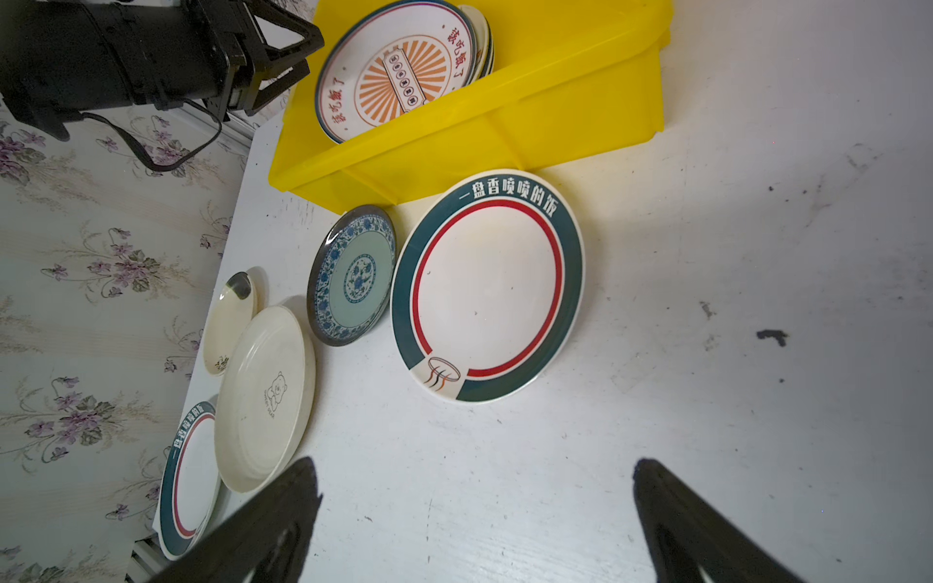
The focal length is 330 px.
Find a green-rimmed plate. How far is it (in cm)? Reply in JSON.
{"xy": [487, 288], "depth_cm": 27.1}
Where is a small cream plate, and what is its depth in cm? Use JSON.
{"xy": [234, 306], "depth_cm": 53.7}
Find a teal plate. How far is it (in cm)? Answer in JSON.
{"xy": [354, 262], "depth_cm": 38.3}
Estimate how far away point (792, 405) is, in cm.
15.9
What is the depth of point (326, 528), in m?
0.307
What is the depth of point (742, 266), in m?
0.183
